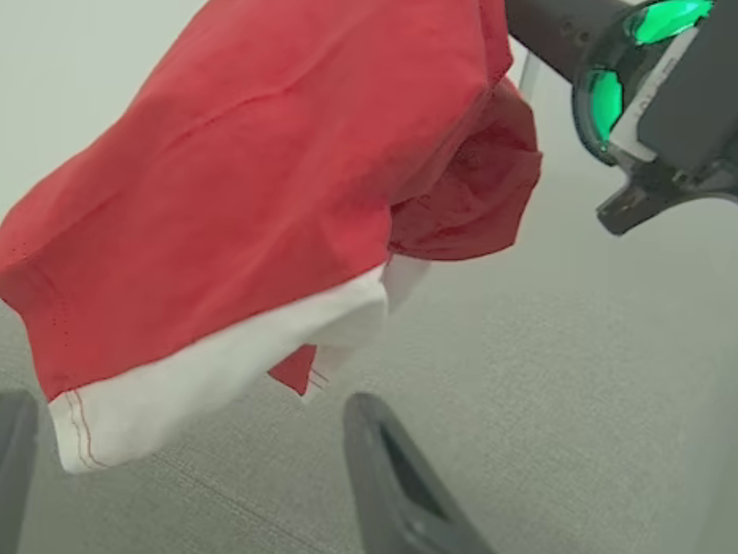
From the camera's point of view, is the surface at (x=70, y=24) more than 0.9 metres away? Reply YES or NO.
NO

